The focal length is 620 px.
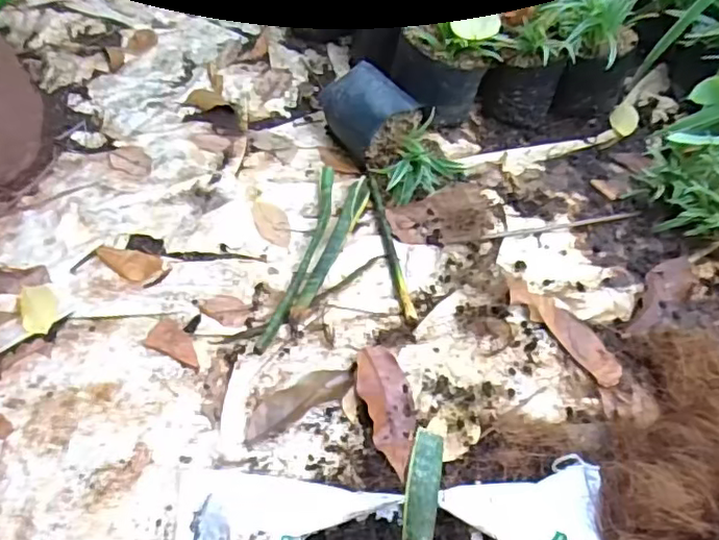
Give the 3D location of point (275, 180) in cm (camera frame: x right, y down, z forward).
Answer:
(-12.3, -13.1, 90.9)

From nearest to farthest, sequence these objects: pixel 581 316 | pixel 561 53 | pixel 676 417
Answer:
1. pixel 676 417
2. pixel 581 316
3. pixel 561 53

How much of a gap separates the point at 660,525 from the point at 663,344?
27.5 centimetres

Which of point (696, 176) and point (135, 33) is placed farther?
point (135, 33)

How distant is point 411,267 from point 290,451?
0.297 meters

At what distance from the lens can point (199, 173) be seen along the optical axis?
893 mm

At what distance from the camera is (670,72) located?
1070mm

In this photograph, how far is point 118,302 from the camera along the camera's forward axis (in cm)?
76.5

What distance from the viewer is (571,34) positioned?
91.8 cm

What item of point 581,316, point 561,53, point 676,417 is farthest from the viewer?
point 561,53

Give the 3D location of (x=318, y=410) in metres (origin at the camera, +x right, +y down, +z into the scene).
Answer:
(-0.047, 0.162, 0.714)

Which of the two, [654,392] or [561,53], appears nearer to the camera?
[654,392]

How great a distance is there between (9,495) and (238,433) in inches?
9.36

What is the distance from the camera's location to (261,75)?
1040 mm

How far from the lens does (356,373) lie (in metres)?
0.723

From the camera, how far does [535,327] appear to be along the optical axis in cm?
81.2

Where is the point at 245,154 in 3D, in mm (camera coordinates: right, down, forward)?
(-172, -174, 933)

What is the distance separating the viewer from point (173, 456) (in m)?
0.675

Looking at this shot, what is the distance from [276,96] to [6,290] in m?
0.497

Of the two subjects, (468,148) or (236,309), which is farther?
(468,148)

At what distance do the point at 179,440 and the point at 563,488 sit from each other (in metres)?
0.424

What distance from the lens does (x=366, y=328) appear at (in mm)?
785

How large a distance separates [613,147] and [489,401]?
51.5 centimetres
